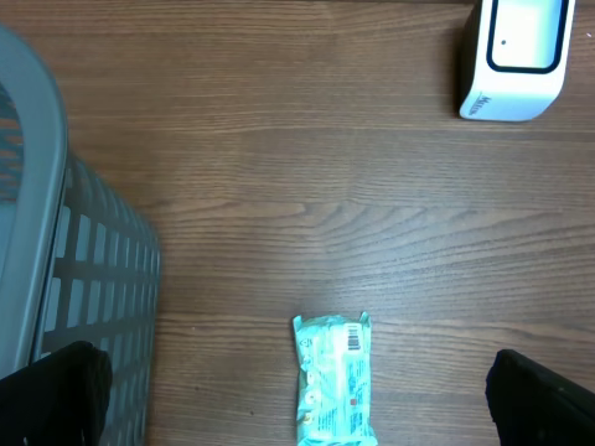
Q: At what distance from the camera does the point at column 498, row 22 appear? No need to be exact. Tell me briefly.
A: Maybe 39 centimeters.
Q: What's the z-distance of the point at column 591, row 295 from the camera? No need to be exact. Tell me briefly.
A: 42 centimeters, roughly.
Q: From where this photo was taken, how far away is the point at column 57, row 72? No need to be exact. Tell me briefly.
A: 47 centimeters or so.
Q: The point at column 445, row 57: less than 100 centimeters from camera?
A: yes
Q: How far would I have to move to get from the point at column 286, row 197 to the point at column 476, row 139 in a straight line? No need to be exact. Tell me briefly.
A: Roughly 22 centimeters.
Q: So how far away from us is the point at column 343, row 378 in this picture? No need to be exact. Tell me briefly.
A: I'd say 38 centimeters.
Q: Let me know the depth of the point at column 286, row 197. No need to be exact. Tell me briefly.
A: The camera is 44 centimeters from the point at column 286, row 197.
Q: Depth to the point at column 476, row 139, please. No need to be exact. Tell me briefly.
A: 45 centimeters.
